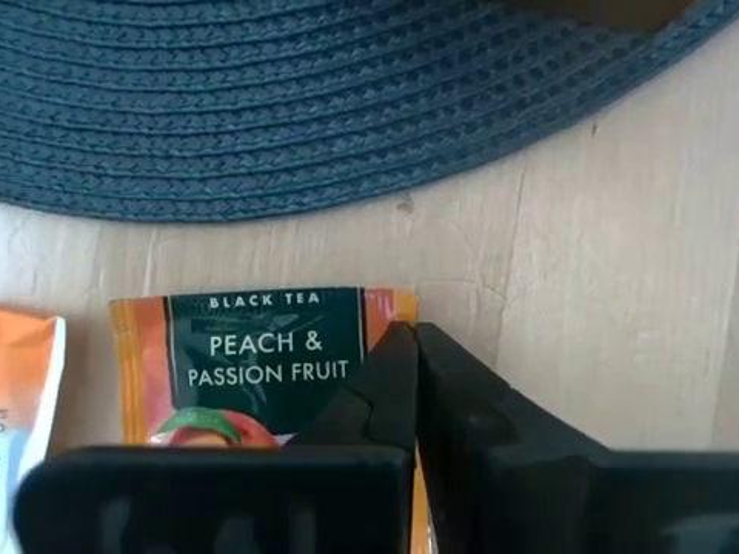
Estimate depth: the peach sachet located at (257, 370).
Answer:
Approximately 4.0 inches
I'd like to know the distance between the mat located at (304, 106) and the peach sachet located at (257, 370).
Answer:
Approximately 2.2 inches
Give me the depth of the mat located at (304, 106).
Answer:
Approximately 4.2 inches
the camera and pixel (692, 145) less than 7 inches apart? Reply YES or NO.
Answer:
YES
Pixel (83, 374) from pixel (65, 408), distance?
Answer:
Approximately 0.3 inches
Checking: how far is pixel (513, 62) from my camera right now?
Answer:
Approximately 4.1 inches
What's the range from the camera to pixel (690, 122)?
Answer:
Approximately 4.1 inches
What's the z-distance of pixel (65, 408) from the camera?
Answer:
Approximately 4.4 inches
